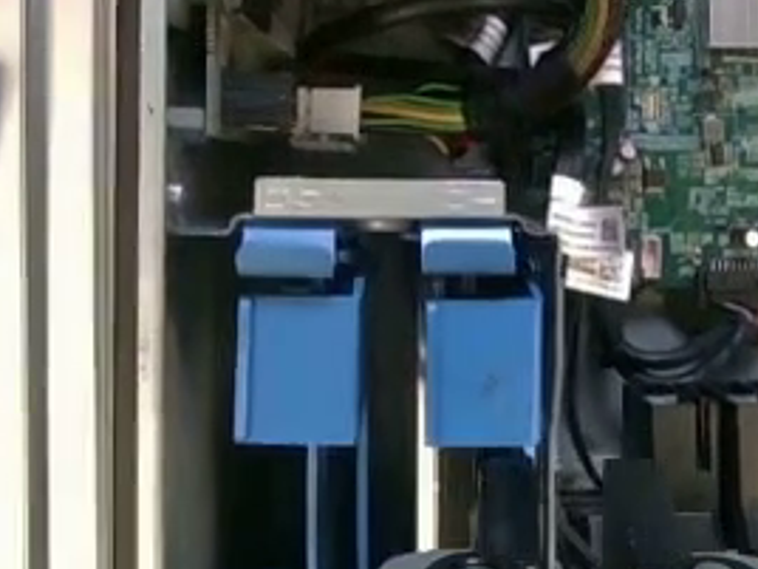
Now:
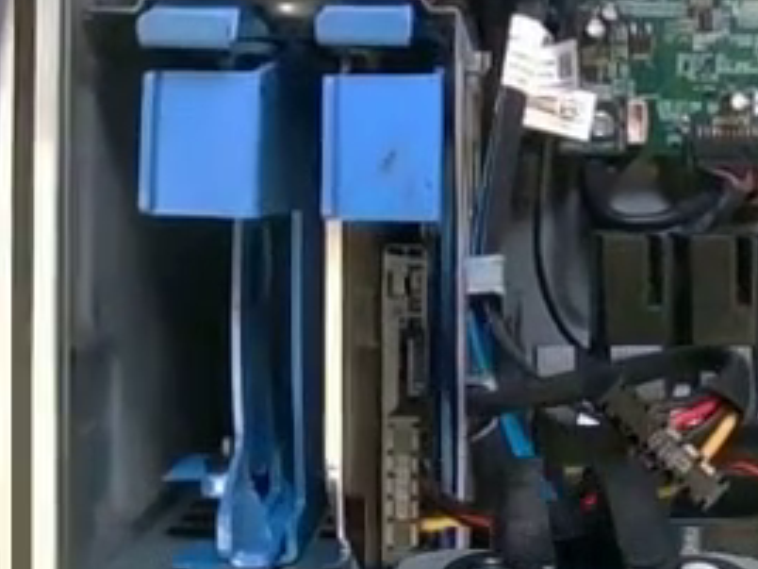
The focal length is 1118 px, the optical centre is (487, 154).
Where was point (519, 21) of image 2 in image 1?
[560, 181]
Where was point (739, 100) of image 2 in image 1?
[752, 236]
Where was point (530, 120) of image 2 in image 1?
[572, 282]
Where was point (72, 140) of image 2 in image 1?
[171, 378]
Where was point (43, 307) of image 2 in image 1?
[148, 557]
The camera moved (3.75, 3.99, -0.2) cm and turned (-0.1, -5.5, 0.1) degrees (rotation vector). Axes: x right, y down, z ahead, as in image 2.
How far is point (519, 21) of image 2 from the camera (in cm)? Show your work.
Same point in image 1: (560, 181)
Lens distortion: small
With the camera's turn undone = (560, 181) rotated by (0.1, 5.5, -0.1) degrees = (669, 179)
Shift in y = 179 - 21 = 158 px
Pixels from centre = 179 - 154 = 25 px
Depth = (focal length × move down - pixels from centre × move ahead) / shift = (1118 × 3.99 - 25 × (-0.2)) / 158 = (4460.82 - (-5)) / 158 = 4465.82 / 158 = 28.3 cm
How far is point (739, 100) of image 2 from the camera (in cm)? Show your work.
Same point in image 1: (752, 236)
Lens distortion: small
With the camera's turn undone = (752, 236) rotated by (0.1, 5.5, -0.1) degrees = (868, 236)
Shift in y = 236 - 100 = 136 px
Pixels from centre = 236 - 154 = 82 px
Depth = (focal length × move down - pixels from centre × move ahead) / shift = (1118 × 3.99 - 82 × (-0.2)) / 136 = (4460.82 - (-16.4)) / 136 = 4477.22 / 136 = 32.9 cm
